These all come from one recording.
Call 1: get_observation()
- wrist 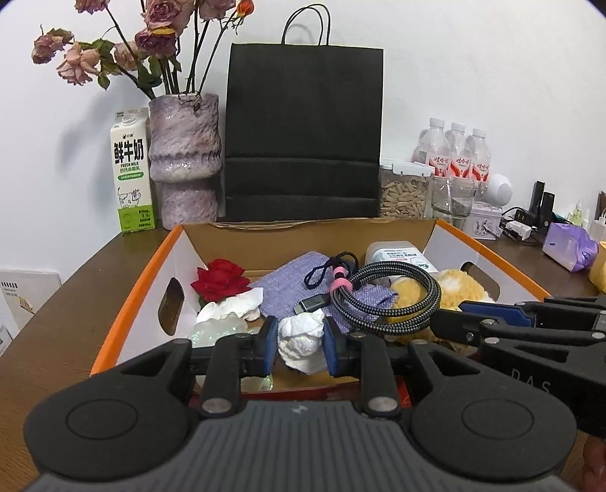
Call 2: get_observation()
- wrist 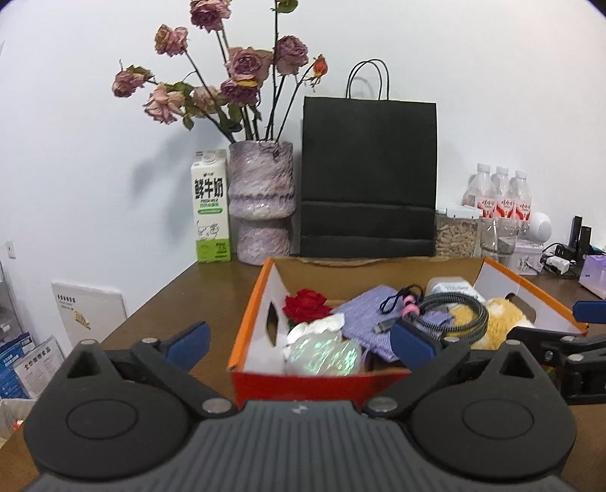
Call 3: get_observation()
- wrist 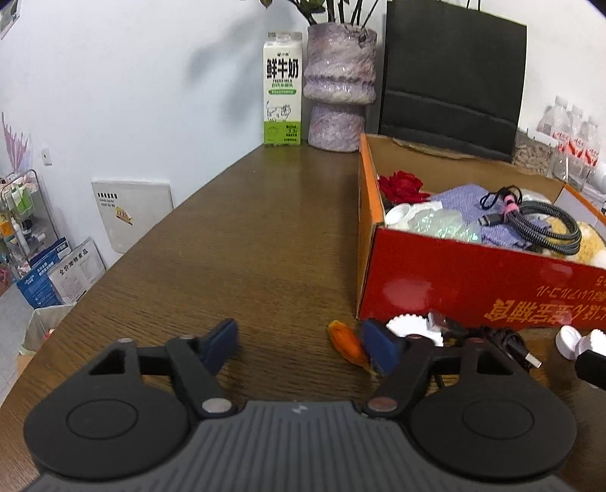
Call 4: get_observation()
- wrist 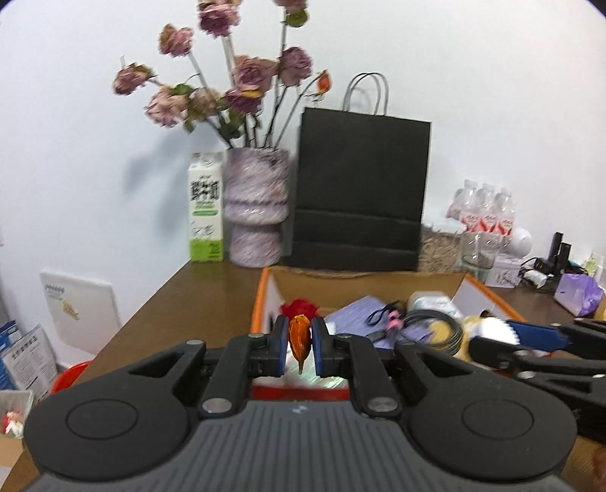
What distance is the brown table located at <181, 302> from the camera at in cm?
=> about 42.1 centimeters
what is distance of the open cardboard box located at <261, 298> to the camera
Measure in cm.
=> about 30.8 centimeters
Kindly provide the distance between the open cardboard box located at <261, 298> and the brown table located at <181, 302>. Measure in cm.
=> about 18.9 centimeters
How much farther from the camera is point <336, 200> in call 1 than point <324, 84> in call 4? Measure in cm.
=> 9.5 centimeters
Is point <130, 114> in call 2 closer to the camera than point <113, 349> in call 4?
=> no
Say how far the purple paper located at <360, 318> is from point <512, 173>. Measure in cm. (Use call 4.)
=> about 60.9 centimeters
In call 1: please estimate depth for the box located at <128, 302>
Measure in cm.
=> about 15.7 centimeters
